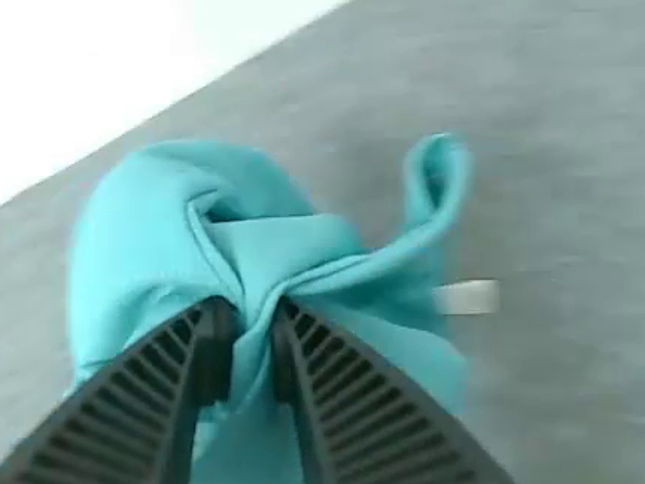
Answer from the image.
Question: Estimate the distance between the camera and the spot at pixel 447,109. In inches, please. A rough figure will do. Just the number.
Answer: 16

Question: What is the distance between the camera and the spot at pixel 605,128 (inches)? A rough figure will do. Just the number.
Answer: 15

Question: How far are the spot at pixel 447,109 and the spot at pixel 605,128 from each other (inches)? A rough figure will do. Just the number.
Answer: 3

